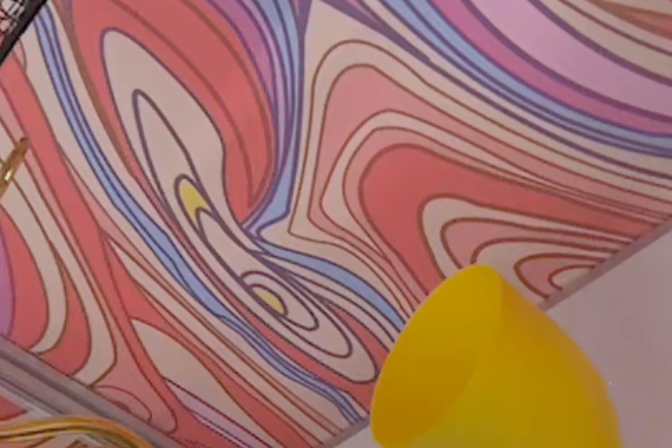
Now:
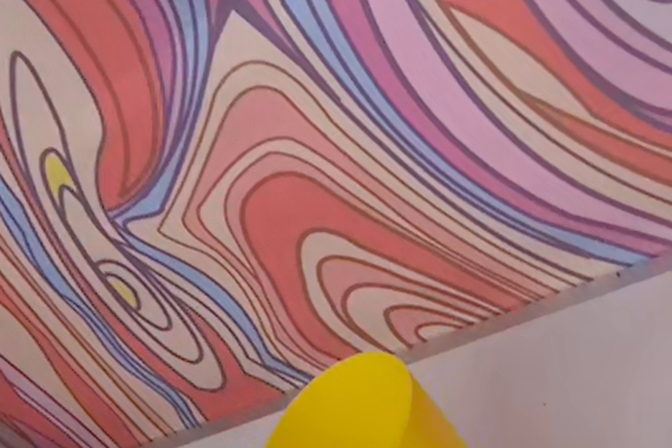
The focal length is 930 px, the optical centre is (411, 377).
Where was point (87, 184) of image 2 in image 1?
[219, 201]
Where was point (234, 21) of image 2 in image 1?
[316, 7]
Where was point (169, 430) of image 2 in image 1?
[334, 429]
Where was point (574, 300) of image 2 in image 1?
out of view
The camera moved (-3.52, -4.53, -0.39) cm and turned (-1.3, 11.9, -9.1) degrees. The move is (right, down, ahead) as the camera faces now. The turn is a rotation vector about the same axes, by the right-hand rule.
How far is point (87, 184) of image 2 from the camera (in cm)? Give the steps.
In image 1: (219, 201)
Lens distortion: small, but non-square pixels can throw off triangulation
Depth by eye ~ 68.5 cm
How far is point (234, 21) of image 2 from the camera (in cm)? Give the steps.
In image 1: (316, 7)
Lens distortion: small, but non-square pixels can throw off triangulation
Depth by eye ~ 56.8 cm
